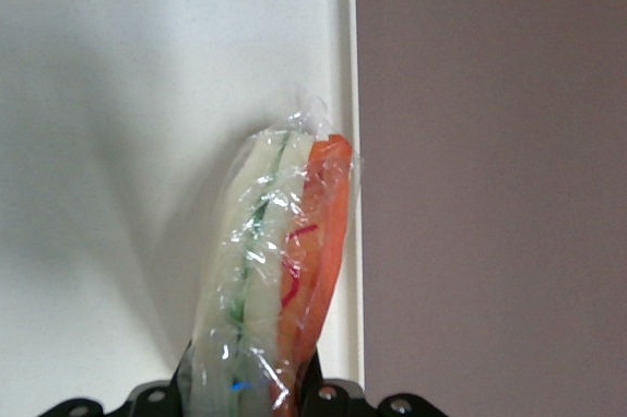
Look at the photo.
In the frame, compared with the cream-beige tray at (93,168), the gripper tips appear lower.
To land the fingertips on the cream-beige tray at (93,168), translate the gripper 75 millimetres left, 68 millimetres up and 42 millimetres forward.
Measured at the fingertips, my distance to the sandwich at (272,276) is 43 millimetres.
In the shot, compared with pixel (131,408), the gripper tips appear higher.
